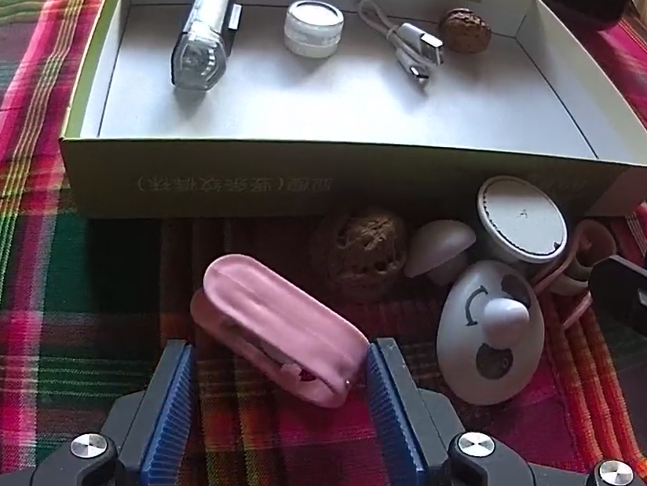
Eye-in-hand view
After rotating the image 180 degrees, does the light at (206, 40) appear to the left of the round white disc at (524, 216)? No
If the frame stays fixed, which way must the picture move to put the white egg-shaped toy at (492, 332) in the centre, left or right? Left
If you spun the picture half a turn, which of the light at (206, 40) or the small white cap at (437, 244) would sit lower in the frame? The light
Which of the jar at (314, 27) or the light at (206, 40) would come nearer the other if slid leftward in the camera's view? The jar
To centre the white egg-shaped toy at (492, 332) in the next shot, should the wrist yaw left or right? Right
